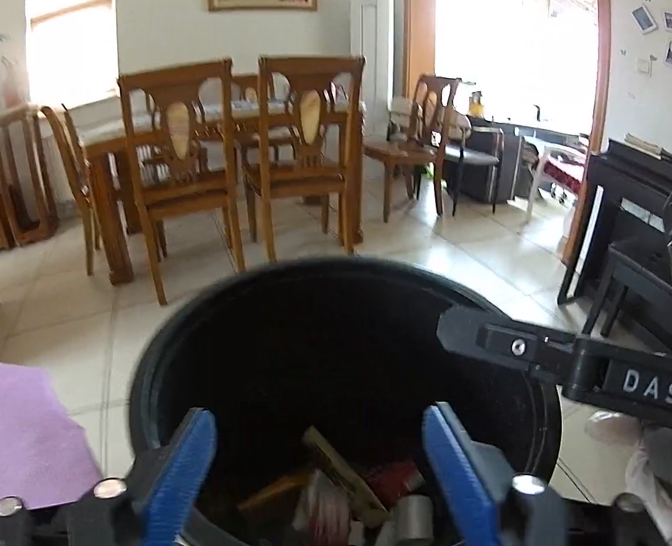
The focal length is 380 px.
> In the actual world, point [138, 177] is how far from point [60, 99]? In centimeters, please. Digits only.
223
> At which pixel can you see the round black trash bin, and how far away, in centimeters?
[179, 337], 25 cm
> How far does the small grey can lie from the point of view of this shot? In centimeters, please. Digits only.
31
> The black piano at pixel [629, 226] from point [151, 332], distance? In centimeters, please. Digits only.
226
